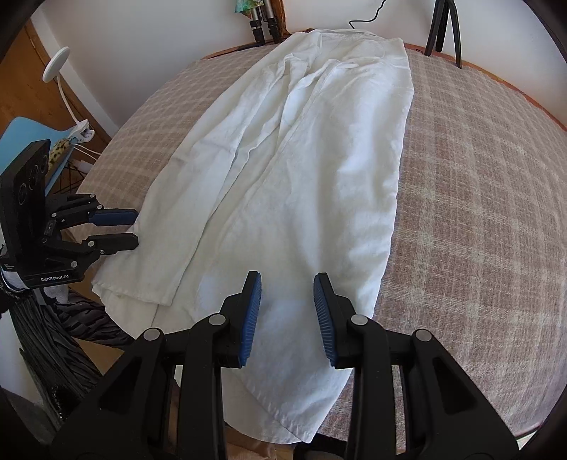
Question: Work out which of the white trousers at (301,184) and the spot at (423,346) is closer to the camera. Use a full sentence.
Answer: Out of the white trousers at (301,184) and the spot at (423,346), closest to the camera is the spot at (423,346).

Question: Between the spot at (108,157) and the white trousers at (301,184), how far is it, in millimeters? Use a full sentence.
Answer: Taking depth into account, the white trousers at (301,184) and the spot at (108,157) are 414 mm apart.

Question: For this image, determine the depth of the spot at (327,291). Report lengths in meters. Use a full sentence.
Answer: In this image, the depth of the spot at (327,291) is roughly 0.093 m.

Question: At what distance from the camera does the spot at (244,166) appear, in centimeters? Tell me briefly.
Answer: The depth of the spot at (244,166) is 17.2 cm.

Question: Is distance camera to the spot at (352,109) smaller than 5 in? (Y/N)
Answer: N.

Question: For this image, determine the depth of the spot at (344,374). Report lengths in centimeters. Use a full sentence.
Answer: Along the camera's viewing axis, the spot at (344,374) is 9.1 cm out.

